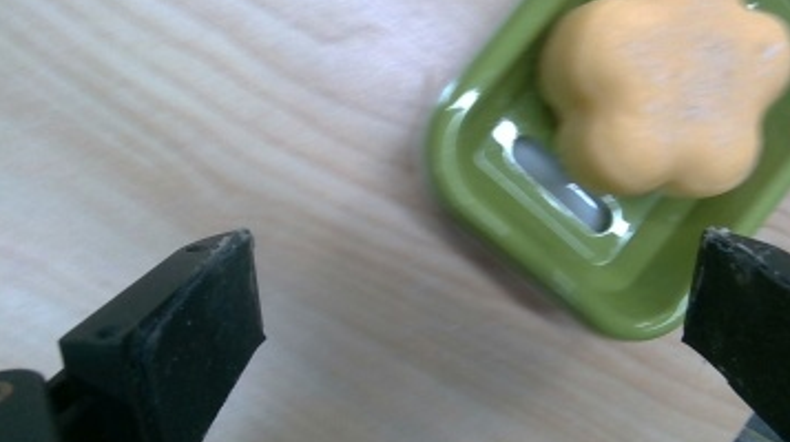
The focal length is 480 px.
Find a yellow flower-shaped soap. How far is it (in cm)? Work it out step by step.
Pixel: (667, 69)
Endpoints: (541, 83), (788, 83)
Span in the image = 788 - 541 = 247 px
Real span ≈ 6.7 cm
Distance = focal length · real span / span in the image = 480 · 6.7 / 247 = 13.0 cm
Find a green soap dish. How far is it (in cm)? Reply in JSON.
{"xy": [614, 266], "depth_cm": 16.2}
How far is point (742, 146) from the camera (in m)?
0.126
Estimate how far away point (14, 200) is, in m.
0.140
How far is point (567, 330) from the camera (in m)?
0.171
